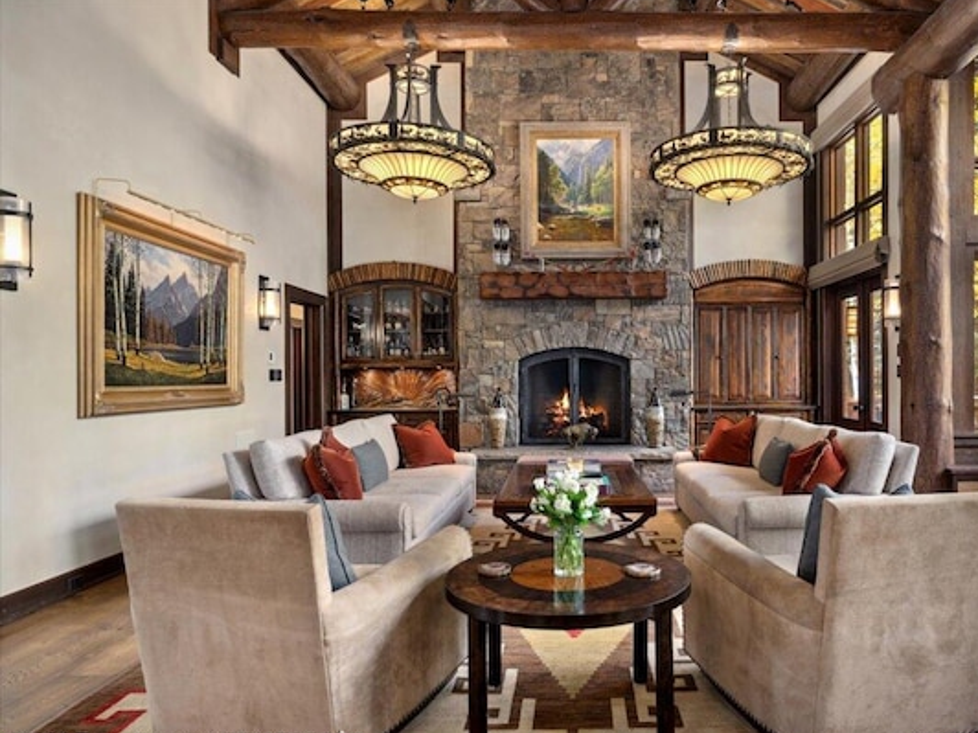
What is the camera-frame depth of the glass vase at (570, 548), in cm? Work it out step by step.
Edge pixels: (568, 525), (568, 578)
Actual size across the view ≈ 19.6 cm
Size in the image = 578 - 525 = 53 px
Focal length ≈ 680 px
Distance = focal length × actual size / size in the image = 680 × 19.6 / 53 = 251.5 cm
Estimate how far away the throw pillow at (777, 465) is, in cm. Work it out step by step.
Edge pixels: (782, 439), (767, 483)
Actual size across the view ≈ 33.3 cm
Size in the image = √((782 - 767)² + (483 - 439)²) = 46 px
Distance = focal length × actual size / size in the image = 680 × 33.3 / 46 = 492.3 cm
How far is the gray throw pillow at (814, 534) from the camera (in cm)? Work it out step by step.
Edge pixels: (826, 486), (802, 579)
Actual size across the view ≈ 32.7 cm
Size in the image = √((826 - 802)² + (579 - 486)²) = 96 px
Distance = focal length × actual size / size in the image = 680 × 32.7 / 96 = 231.6 cm
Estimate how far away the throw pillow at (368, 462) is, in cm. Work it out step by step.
Edge pixels: (365, 441), (378, 486)
Actual size across the view ≈ 33.6 cm
Size in the image = √((378 - 365)² + (486 - 441)²) = 47 px
Distance = focal length × actual size / size in the image = 680 × 33.6 / 47 = 486.1 cm
